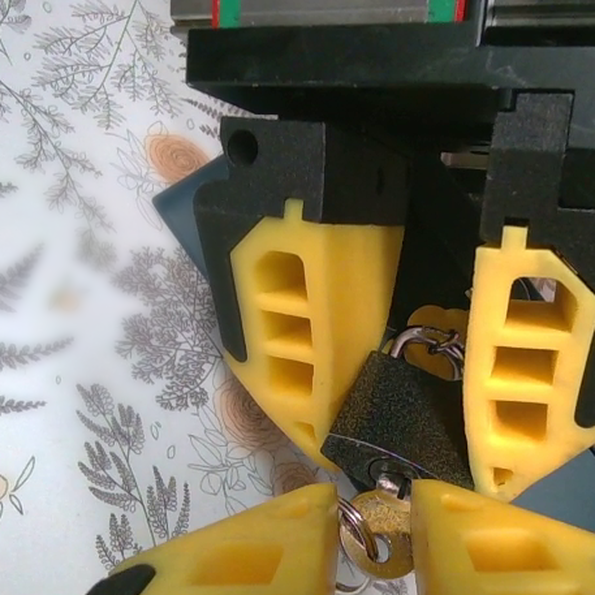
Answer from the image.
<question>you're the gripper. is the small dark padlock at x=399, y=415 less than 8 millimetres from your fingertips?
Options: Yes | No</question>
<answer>No</answer>
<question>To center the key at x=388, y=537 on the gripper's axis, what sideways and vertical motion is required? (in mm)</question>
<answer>right 2 millimetres, down 8 millimetres</answer>
